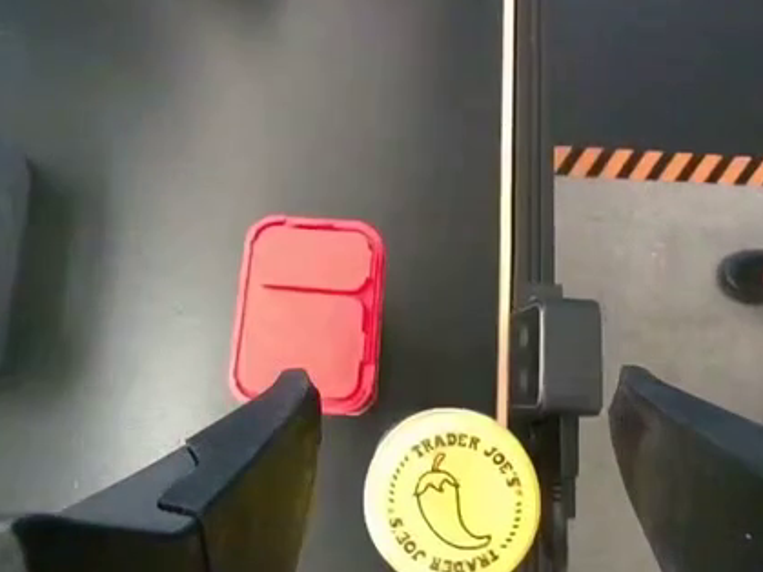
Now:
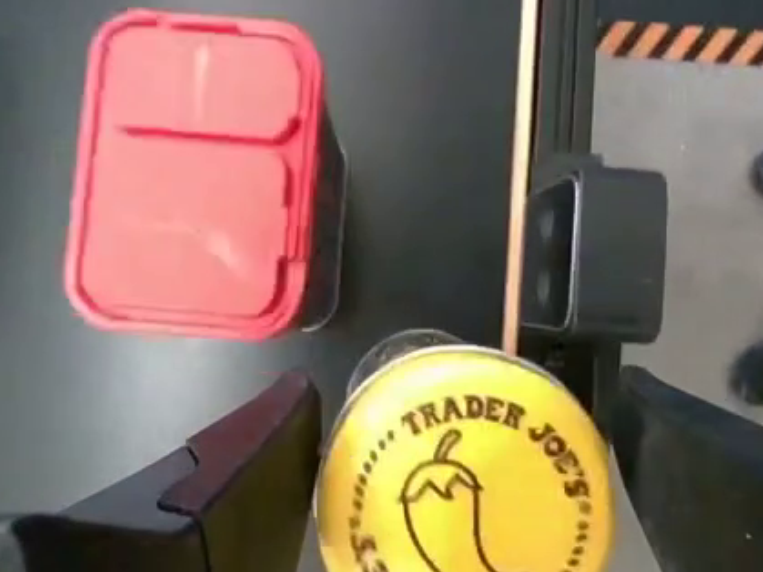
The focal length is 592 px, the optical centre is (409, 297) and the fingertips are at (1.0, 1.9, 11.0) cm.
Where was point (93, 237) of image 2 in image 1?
[245, 351]
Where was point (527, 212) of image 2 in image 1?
[510, 324]
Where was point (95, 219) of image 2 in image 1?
[247, 339]
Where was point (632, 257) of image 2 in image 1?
[581, 358]
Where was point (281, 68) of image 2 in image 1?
[360, 249]
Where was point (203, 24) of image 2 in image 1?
[312, 224]
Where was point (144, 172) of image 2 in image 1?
[278, 311]
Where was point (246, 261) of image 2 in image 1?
[340, 364]
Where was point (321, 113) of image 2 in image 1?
[382, 274]
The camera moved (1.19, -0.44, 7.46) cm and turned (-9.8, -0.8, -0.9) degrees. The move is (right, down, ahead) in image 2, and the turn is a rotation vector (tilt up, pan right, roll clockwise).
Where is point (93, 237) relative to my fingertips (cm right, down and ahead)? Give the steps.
Same point in image 1: (245, 351)
Lens distortion: small
Corrected for the turn = (245, 351) rotated by (9.8, 0.8, 0.9) degrees = (254, 247)
Disparity in x = 254 − 93 = 161 px
Pixels from centre = 254 − 409 = -155 px
Depth = (focal length × move right − pixels from centre × move ahead) ÷ disparity = (592 × 1.19 − (-155) × 7.46) ÷ 161 = (704.48 − (-1156.3)) ÷ 161 = 1860.78 ÷ 161 = 11.6 cm
Right of the camera = (x − centre x) × depth ÷ focal length = (93 − 409) × 11.6 ÷ 592 = -6.2 cm
Down from the camera = (y − centre y) × depth ÷ focal length = (237 − 297) × 11.6 ÷ 592 = -1.2 cm
From the fingertips = (right, down, depth) − fingertips = (-6.2, -1.2, 11.6) − (1.0, 1.9, 11.0) = (-7.2, -3.1, 0.6) cm
Is that point where the fingertips would close? no
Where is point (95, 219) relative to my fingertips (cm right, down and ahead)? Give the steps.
Same point in image 1: (247, 339)
Lens distortion: small
Corrected for the turn = (247, 339) rotated by (9.8, 0.8, 0.9) degrees = (256, 235)
Disparity in x = 256 − 95 = 161 px
Pixels from centre = 256 − 409 = -153 px
Depth = (focal length × move right − pixels from centre × move ahead) ÷ disparity = (592 × 1.19 − (-153) × 7.46) ÷ 161 = (704.48 − (-1141.38)) ÷ 161 = 1845.86 ÷ 161 = 11.5 cm
Right of the camera = (x − centre x) × depth ÷ focal length = (95 − 409) × 11.5 ÷ 592 = -6.1 cm
Down from the camera = (y − centre y) × depth ÷ focal length = (219 − 297) × 11.5 ÷ 592 = -1.5 cm
From the fingertips = (right, down, depth) − fingertips = (-6.1, -1.5, 11.5) − (1.0, 1.9, 11.0) = (-7.1, -3.4, 0.5) cm
Is that point where the fingertips would close? no
